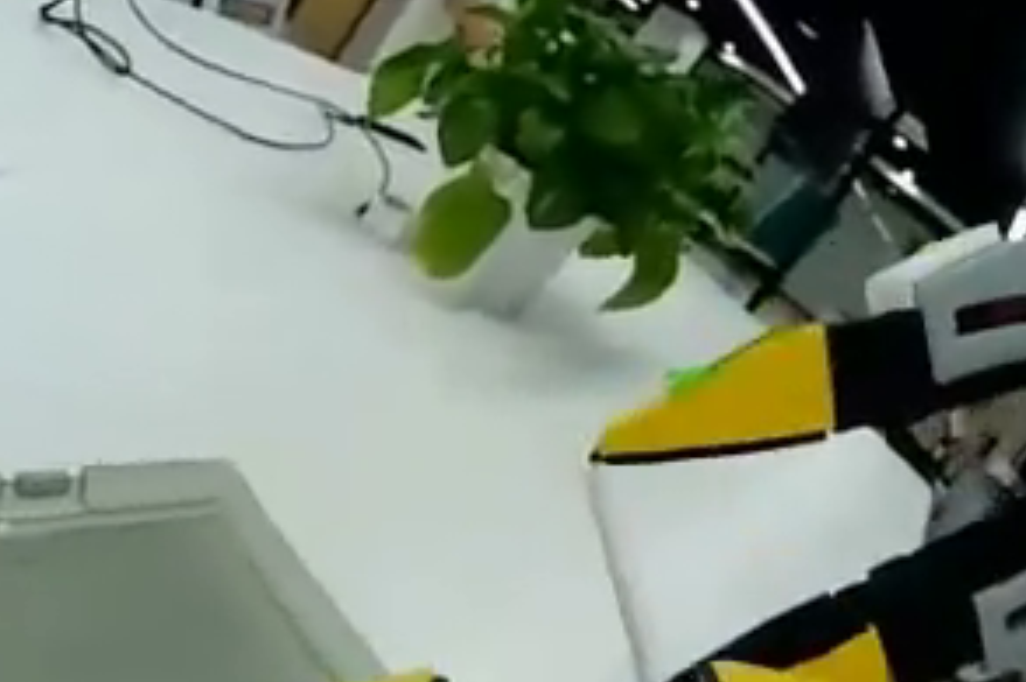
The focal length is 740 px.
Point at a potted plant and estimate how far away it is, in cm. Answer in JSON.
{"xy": [586, 145], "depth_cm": 58.4}
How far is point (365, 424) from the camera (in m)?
0.41
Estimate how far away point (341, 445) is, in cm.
37.8
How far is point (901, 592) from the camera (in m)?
0.14
